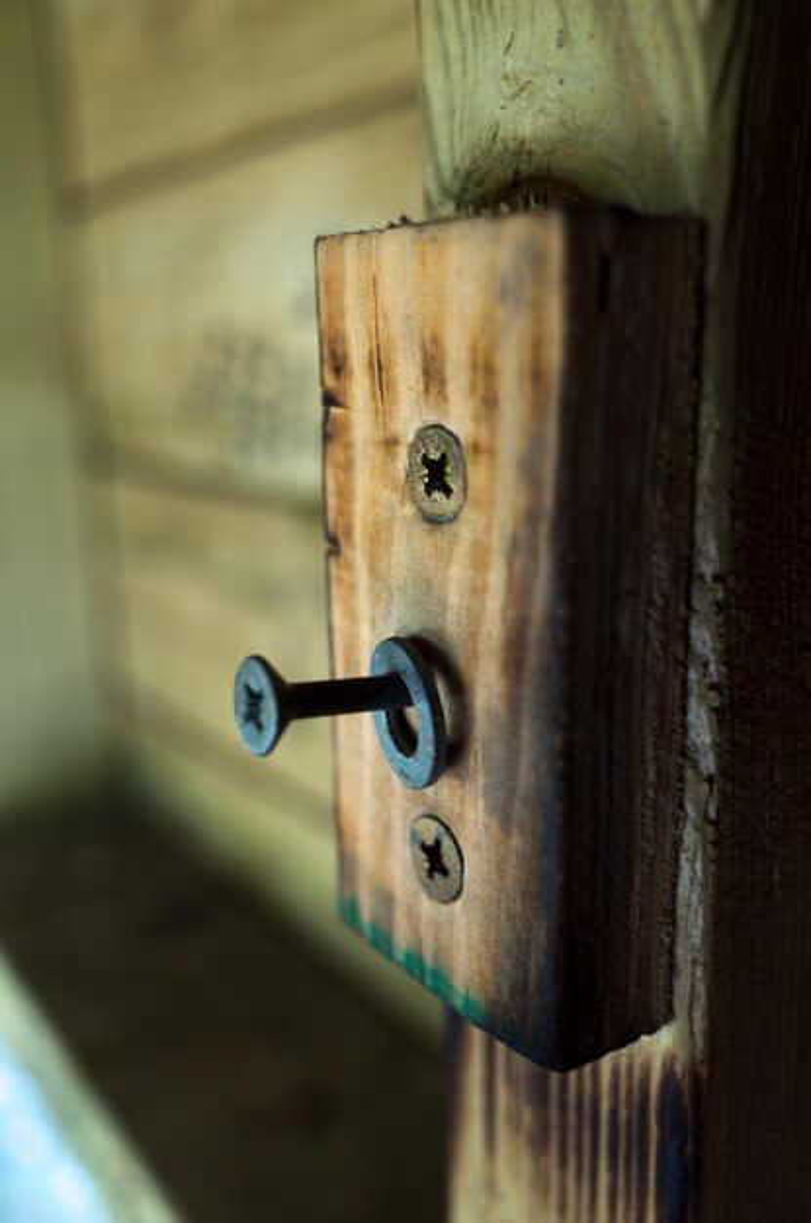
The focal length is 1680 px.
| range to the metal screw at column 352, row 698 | 16 centimetres. |
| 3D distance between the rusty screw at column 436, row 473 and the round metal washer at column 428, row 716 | 2 centimetres. |
